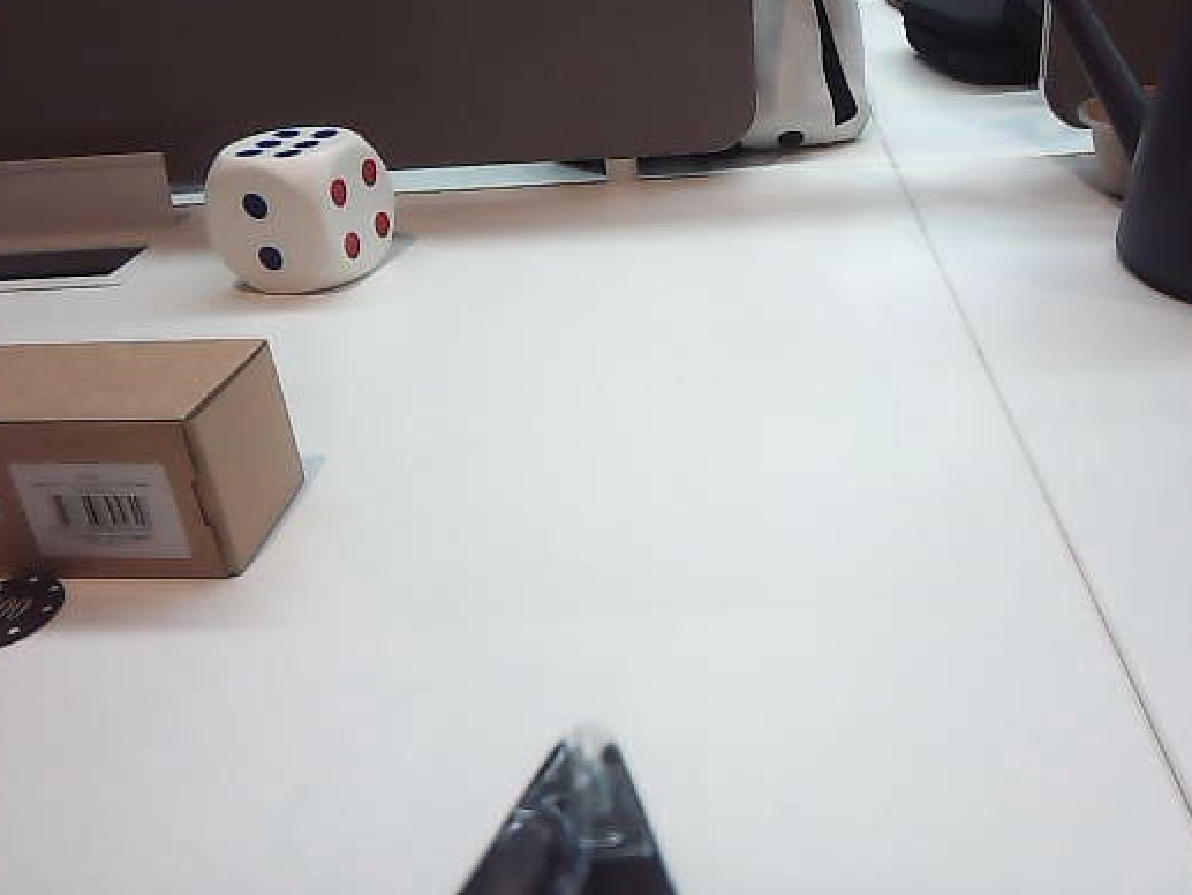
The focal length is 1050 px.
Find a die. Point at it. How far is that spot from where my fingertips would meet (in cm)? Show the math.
Where the fingertips would meet: at (586, 746), depth ≈ 9.6 cm
Die: at (298, 208), depth ≈ 59.9 cm
Ahead = object depth − fingertip depth = 59.9 − 9.6 = 50.3 cm
Right of the fingertips ≈ -21.1 cm
Down from the fingertips ≈ -11.1 cm
Total distance = √(ahead² + right² + down²) = √(50.3² + (-21.1)² + (-11.1)²) = 55.7 cm
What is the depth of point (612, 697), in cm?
32.1
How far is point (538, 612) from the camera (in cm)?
35.8
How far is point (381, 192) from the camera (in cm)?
65.7
